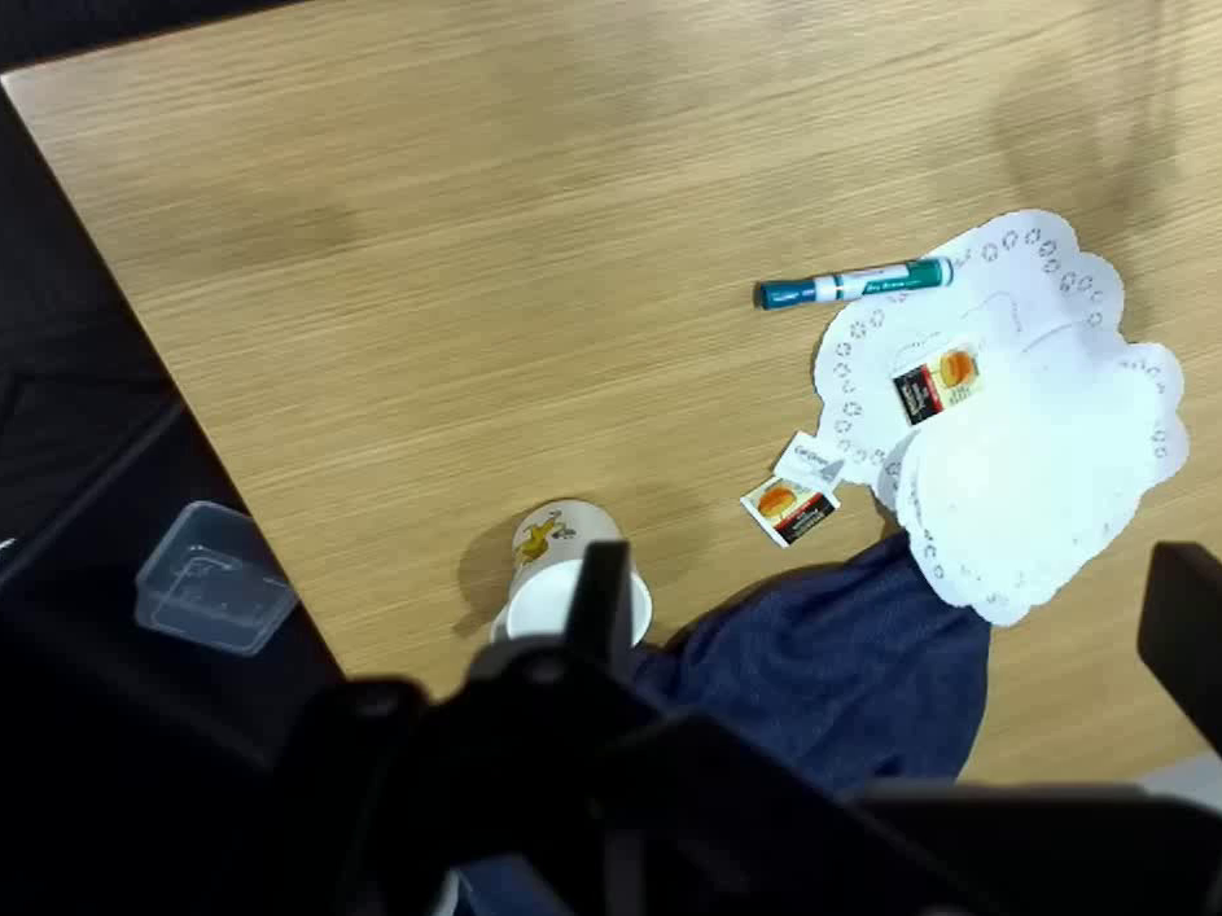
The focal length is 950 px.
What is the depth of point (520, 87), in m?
0.53
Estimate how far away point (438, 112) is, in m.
0.52
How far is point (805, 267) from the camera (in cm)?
62.3
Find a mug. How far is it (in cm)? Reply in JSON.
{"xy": [559, 537], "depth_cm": 61.3}
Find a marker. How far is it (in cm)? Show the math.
Position in the image: (855, 283)
Endpoints: (752, 299), (955, 269)
Apparent size = √((955 - 752)² + (299 - 269)²) = 205 px
Actual size ≈ 13.6 cm
Depth = focal length × actual size / apparent size = 950 × 13.6 / 205 = 63.0 cm
